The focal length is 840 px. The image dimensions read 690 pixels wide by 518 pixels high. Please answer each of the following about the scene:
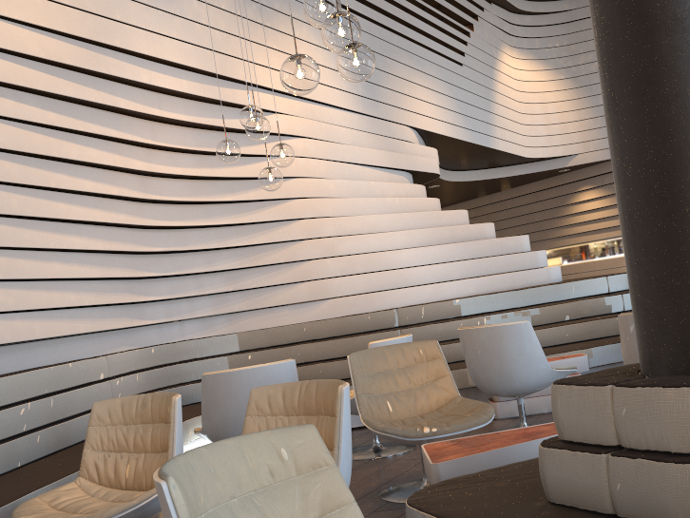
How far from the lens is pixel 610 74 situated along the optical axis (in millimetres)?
2411

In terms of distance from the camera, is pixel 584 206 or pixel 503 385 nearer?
pixel 503 385

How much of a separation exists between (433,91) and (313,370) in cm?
469

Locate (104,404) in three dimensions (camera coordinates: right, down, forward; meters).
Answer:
(-1.09, 0.66, 3.71)

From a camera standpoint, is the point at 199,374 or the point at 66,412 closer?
the point at 66,412

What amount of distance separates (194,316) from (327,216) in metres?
1.51

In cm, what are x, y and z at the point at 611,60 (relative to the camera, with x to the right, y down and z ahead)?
(74, -55, 240)

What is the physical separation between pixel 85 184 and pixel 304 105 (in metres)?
2.70

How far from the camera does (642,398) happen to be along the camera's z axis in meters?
2.19

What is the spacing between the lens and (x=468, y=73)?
11687mm

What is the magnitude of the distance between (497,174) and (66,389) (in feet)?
33.7

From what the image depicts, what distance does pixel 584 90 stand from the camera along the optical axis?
559 inches

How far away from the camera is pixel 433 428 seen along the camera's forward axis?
4.01 meters

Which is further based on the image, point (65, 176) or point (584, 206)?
point (584, 206)

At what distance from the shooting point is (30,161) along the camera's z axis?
195 inches

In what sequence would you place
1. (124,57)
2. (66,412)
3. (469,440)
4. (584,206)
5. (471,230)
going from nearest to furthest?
(469,440), (66,412), (124,57), (471,230), (584,206)

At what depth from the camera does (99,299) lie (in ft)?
18.8

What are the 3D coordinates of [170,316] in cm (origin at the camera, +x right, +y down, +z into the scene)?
(-142, 46, 676)

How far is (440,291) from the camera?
777cm

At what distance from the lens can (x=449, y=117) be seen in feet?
35.4

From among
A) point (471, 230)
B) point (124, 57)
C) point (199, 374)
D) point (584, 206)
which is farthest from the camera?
point (584, 206)

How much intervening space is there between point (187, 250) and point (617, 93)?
15.8 feet

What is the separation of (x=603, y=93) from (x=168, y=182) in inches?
173
